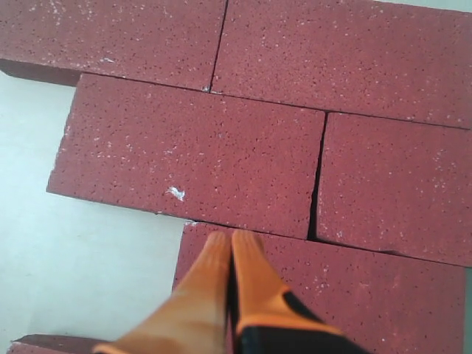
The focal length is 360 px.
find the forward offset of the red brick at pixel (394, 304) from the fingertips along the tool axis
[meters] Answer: Around 0.13 m to go.
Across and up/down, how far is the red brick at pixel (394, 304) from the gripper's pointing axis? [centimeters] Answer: Go 13 cm right and 14 cm down.
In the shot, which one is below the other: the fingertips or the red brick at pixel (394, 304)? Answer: In the shot, the red brick at pixel (394, 304) is below the fingertips.
